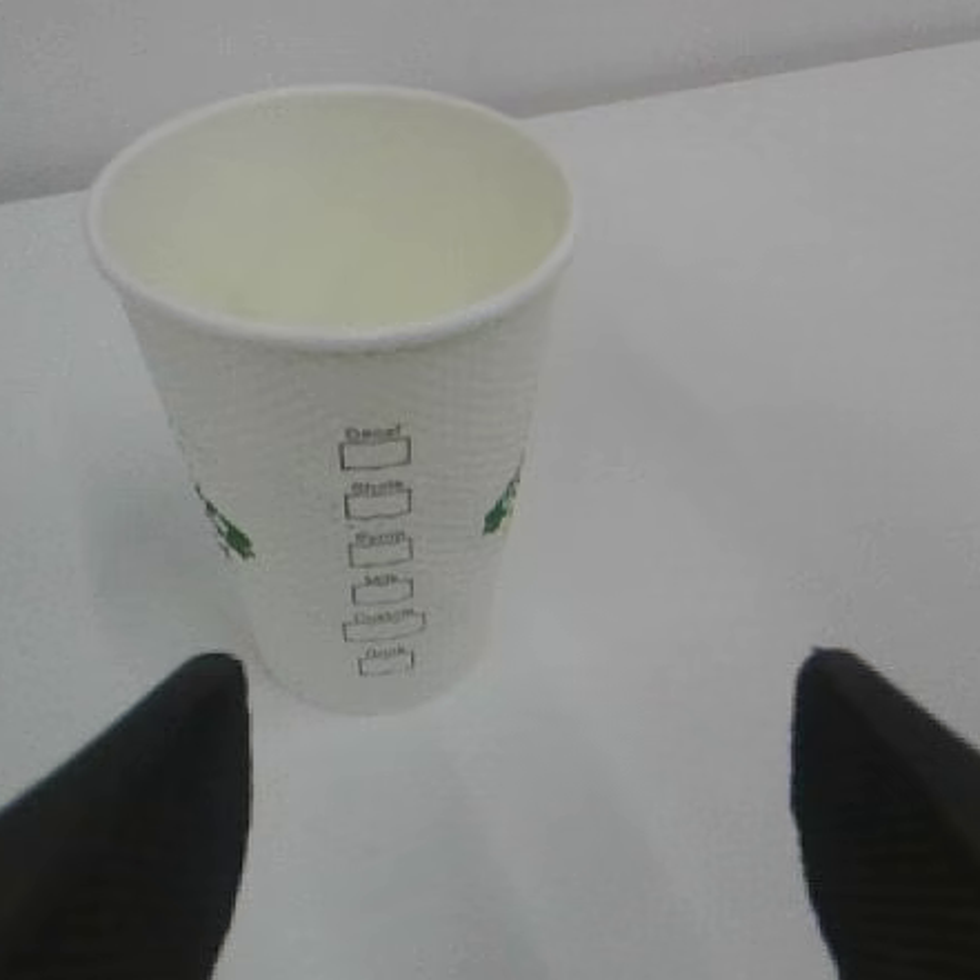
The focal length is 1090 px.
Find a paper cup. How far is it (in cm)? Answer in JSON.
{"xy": [336, 381], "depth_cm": 17.1}
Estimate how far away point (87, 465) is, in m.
0.31
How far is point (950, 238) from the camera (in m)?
0.42
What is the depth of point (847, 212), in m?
0.43
